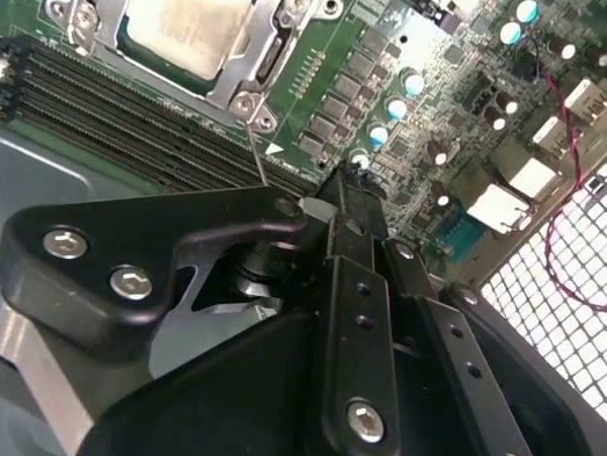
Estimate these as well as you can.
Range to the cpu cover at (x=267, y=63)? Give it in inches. About 7.4 in.
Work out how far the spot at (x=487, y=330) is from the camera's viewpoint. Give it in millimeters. About 105 mm.
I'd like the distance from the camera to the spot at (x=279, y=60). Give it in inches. About 7.4 in.
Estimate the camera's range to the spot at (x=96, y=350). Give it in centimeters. About 6.8 cm.
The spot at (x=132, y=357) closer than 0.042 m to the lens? No.
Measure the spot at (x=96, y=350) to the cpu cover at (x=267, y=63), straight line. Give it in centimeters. About 14.8 cm.
